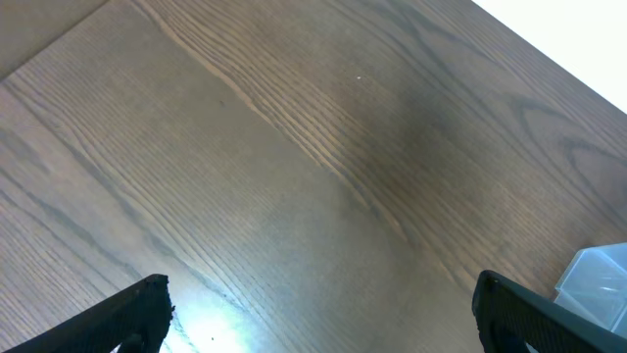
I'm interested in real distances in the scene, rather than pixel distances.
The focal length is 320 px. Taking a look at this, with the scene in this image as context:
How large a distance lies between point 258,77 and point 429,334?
1.241ft

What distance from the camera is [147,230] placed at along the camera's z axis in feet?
1.199

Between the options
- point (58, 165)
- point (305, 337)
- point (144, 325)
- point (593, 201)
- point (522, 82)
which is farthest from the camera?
point (522, 82)

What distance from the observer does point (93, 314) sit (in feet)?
0.226

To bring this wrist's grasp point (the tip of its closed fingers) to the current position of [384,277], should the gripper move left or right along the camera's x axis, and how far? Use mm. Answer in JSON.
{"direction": "right", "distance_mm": 82}

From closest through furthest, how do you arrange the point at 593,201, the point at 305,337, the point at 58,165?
1. the point at 305,337
2. the point at 58,165
3. the point at 593,201

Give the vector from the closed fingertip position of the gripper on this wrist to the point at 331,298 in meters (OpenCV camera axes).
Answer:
(0.019, 0.105, 0.267)

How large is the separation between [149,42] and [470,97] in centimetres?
44.2

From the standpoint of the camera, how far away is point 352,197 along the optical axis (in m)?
0.392

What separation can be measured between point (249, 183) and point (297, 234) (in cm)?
8.5

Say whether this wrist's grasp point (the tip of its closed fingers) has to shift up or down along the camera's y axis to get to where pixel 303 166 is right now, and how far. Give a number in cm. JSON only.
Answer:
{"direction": "up", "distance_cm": 4.7}

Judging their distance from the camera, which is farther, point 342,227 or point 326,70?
point 326,70

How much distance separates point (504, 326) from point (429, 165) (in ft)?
1.131

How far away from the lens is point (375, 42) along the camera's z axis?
448mm

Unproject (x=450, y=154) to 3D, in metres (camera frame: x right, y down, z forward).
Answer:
(0.176, -0.030, 0.414)

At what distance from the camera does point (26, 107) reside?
0.389 m

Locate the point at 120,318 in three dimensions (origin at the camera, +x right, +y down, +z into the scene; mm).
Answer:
(-46, 33, 74)

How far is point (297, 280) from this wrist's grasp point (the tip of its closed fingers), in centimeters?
28.3

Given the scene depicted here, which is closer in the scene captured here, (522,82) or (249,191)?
(249,191)

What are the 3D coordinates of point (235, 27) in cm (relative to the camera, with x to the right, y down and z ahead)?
(-11.0, -20.6, 43.7)

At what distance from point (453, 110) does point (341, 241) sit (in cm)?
23.5

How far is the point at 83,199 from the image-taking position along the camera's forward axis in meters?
0.368

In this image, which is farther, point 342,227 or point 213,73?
point 213,73

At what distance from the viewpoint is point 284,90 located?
0.419 m

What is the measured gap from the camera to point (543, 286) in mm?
381

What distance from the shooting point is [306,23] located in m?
0.448

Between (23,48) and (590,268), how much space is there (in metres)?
0.765
